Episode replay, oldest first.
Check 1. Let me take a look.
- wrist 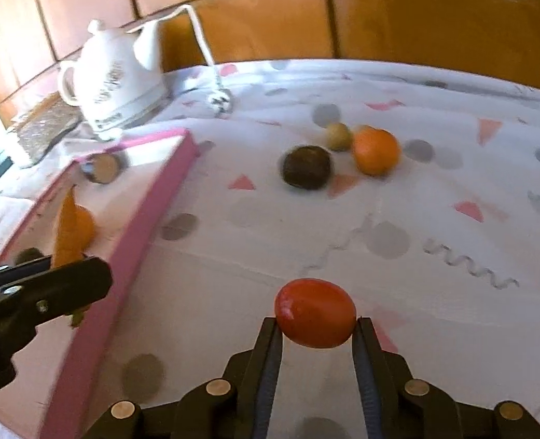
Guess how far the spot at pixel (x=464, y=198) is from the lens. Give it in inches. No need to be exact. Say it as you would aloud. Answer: eight inches
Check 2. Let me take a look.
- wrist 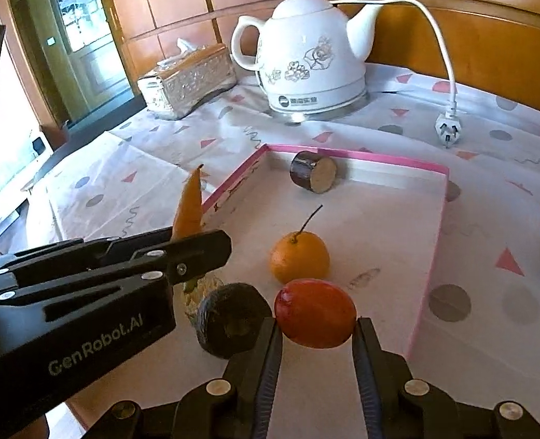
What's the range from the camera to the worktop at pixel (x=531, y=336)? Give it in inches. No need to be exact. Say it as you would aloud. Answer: six inches
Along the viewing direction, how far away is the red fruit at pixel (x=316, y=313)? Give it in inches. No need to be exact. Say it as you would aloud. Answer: four inches
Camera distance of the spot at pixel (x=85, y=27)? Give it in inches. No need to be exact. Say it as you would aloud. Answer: one hundred twenty-three inches
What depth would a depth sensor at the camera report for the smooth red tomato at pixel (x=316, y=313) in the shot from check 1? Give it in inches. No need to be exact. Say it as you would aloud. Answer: four inches
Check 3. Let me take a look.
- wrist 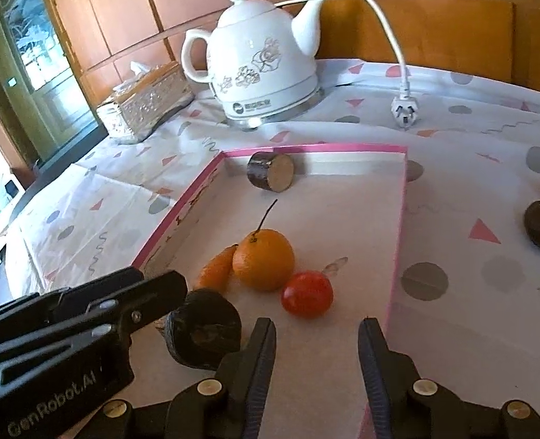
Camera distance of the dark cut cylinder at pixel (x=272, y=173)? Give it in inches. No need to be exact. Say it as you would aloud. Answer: eleven inches
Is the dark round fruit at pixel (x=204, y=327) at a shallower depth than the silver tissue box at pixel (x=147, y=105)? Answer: yes
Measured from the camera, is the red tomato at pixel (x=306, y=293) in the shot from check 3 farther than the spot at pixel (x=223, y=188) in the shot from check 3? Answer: no
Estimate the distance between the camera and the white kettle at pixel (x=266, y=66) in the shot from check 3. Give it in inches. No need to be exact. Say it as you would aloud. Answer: fifteen inches
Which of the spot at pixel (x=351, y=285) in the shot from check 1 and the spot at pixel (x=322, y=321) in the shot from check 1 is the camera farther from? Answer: the spot at pixel (x=351, y=285) in the shot from check 1
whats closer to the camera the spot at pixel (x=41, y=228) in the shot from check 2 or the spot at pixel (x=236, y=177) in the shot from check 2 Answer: the spot at pixel (x=236, y=177) in the shot from check 2
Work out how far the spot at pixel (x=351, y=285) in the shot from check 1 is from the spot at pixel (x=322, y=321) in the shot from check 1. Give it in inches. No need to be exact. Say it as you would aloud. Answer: three inches
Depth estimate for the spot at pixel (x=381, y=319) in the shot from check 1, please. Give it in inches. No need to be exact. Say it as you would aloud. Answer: six inches
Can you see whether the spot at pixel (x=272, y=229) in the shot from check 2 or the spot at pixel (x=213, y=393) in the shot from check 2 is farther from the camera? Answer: the spot at pixel (x=272, y=229) in the shot from check 2
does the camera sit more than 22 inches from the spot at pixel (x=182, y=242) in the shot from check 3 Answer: no
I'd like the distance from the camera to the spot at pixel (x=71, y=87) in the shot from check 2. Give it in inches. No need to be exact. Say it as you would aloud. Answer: one hundred thirty-one inches
